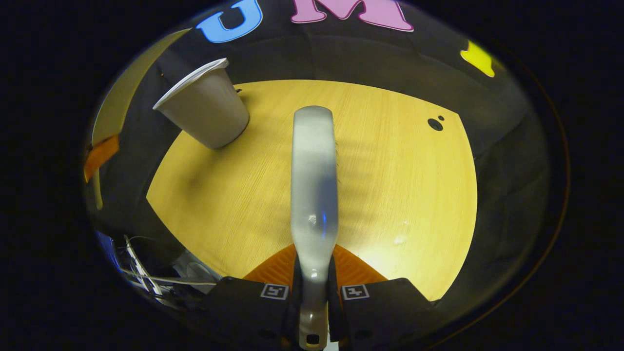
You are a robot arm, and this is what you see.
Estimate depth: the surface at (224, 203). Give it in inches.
12.2 in.
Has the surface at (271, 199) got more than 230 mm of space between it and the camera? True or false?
True.
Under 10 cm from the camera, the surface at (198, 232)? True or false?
False.
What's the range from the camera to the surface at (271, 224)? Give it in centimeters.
28.2 cm.
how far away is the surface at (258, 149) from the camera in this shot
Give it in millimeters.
348 mm.
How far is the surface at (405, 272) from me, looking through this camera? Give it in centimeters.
20.2 cm.
